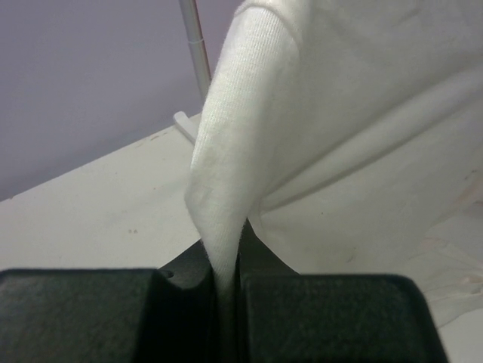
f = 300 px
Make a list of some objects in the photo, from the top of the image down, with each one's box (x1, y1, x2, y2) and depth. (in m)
metal pole: [179, 0, 211, 102], 0.462 m
clear plastic bag: [400, 237, 483, 327], 0.414 m

